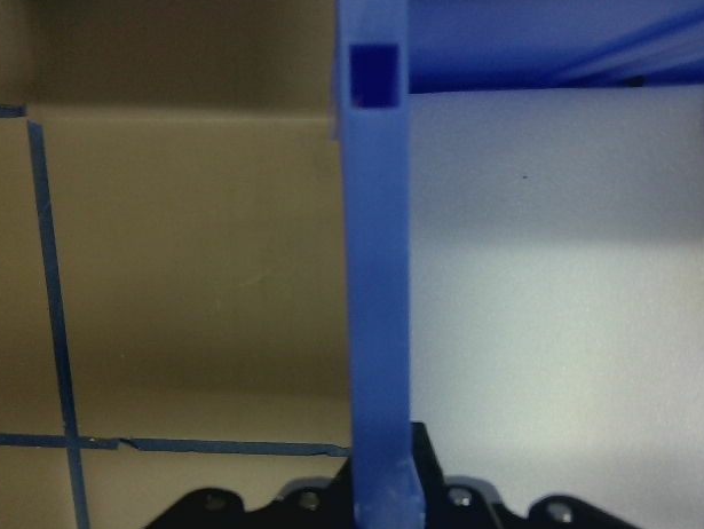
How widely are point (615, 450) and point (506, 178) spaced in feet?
0.616

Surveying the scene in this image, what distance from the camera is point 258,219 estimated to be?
0.355 m

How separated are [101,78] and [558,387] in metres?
0.350

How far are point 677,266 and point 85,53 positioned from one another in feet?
1.267

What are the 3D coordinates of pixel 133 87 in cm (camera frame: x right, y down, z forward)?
(-14.1, -11.4, 34.3)

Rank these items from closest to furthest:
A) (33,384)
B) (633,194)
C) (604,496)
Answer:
(633,194) < (604,496) < (33,384)

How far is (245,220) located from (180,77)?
0.100 m

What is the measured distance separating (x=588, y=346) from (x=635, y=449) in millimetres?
77

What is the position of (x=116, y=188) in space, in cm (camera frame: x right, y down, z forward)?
(-15.8, -5.1, 35.6)

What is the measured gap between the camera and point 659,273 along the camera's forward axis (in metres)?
0.307

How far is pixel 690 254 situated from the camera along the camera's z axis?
30.3 cm

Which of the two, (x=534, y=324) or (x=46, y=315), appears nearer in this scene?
(x=534, y=324)

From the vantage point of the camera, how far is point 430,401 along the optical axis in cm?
33.1

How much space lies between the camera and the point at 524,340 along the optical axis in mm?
321

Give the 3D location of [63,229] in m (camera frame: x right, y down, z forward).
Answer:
(-0.198, -0.024, 0.363)

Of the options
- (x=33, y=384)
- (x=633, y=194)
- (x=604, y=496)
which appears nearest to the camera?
(x=633, y=194)

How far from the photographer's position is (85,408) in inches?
15.33

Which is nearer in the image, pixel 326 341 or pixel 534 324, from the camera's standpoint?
pixel 534 324

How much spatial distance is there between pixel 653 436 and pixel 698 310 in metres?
0.085

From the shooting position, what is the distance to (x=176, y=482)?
1.305 feet

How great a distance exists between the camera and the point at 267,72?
337 millimetres

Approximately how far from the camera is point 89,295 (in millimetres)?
372
